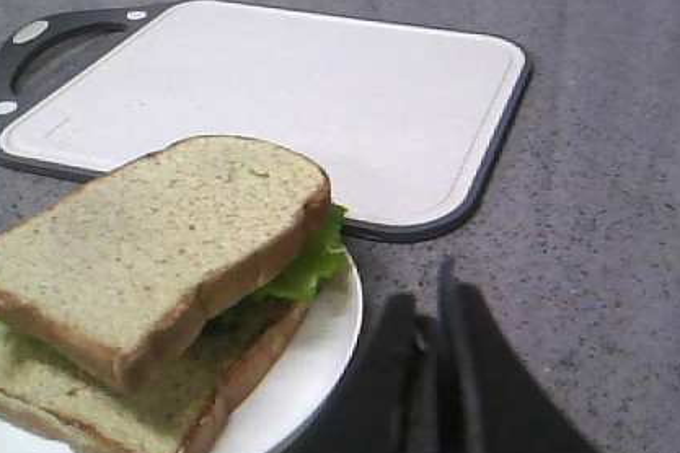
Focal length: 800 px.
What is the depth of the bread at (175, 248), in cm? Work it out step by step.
Actual size ≈ 13.8 cm
Edges: (28, 333), (319, 167)
Size in the image = sqrt((319 - 28)^2 + (333 - 167)^2) = 335 px
Distance from the camera = focal length * actual size / size in the image = 800 * 13.8 / 335 = 33.0 cm
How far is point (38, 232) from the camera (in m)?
0.348
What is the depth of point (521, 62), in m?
0.584
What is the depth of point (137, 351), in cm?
28.4
